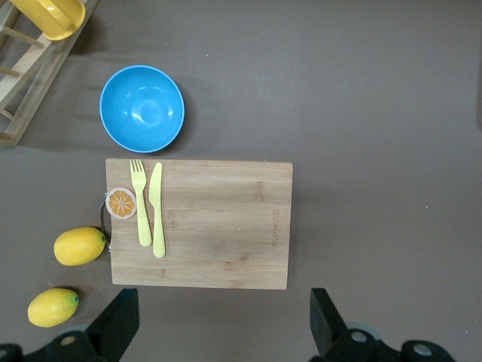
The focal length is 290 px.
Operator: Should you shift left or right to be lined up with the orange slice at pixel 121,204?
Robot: left
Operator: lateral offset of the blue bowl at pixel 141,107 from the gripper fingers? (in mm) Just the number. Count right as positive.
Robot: -165
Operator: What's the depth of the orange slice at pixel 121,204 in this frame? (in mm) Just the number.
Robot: 519
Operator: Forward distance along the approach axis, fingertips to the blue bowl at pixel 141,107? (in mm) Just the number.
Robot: 347
